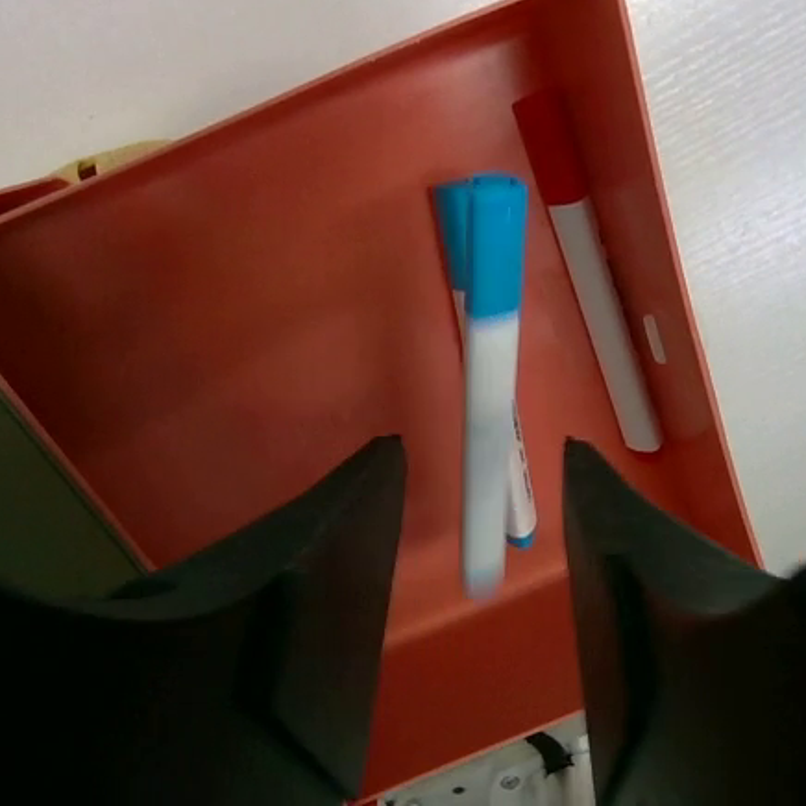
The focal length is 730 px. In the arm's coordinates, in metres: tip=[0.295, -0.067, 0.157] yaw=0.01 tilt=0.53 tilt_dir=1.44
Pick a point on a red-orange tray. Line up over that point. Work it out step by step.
Red-orange tray: pixel (280, 307)
Spot straight below the gripper: (474, 424)
Gap right in the image ≈ -0.053 m
Gap up in the image ≈ 0.014 m
Image right, in the arm's axes = (cos(yaw), sin(yaw)) = (cos(0.01), sin(0.01)) = (1.000, 0.010)
Image up, in the arm's axes = (-sin(yaw), cos(yaw)) = (-0.010, 1.000)
Move = gap right * image right + gap up * image up = -0.053 * (1.000, 0.010) + 0.014 * (-0.010, 1.000) = (-0.053, 0.013) m
Target = tip + move = (0.295, -0.067) + (-0.053, 0.013) = (0.242, -0.054) m
Length of the move = sqrt((-0.053)^2 + 0.013^2) = 0.055 m
Lined up already (within 0.02 m)? 0.055 >= 0.02, so no
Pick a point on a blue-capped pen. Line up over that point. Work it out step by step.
Blue-capped pen: pixel (490, 400)
Spot straight below the gripper: (474, 424)
Gap right in the image ≈ 0.004 m
Gap up in the image ≈ 0.005 m
Image right, in the arm's axes = (cos(yaw), sin(yaw)) = (cos(0.01), sin(0.01)) = (1.000, 0.010)
Image up, in the arm's axes = (-sin(yaw), cos(yaw)) = (-0.010, 1.000)
Move = gap right * image right + gap up * image up = 0.004 * (1.000, 0.010) + 0.005 * (-0.010, 1.000) = (0.004, 0.005) m
Target = tip + move = (0.295, -0.067) + (0.004, 0.005) = (0.299, -0.062) m
Length of the move = sqrt(0.004^2 + 0.005^2) = 0.006 m
Lined up already (within 0.02 m)? 0.006 < 0.02, so yes
